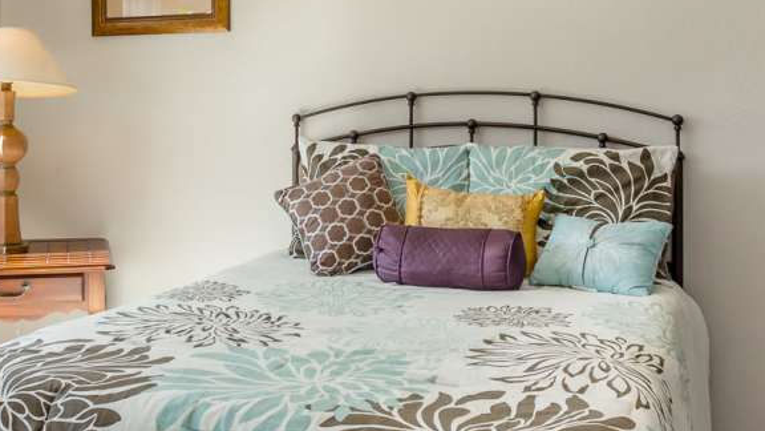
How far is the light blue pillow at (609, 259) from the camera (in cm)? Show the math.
Endpoints: (541, 250), (662, 259)
True size ~ 32.8 cm
Size in the image = sqrt((662 - 541)**2 + (259 - 250)**2) = 121 px
Focal length ~ 970 px
Distance = focal length * true size / size in the image = 970 * 32.8 / 121 = 262.9 cm
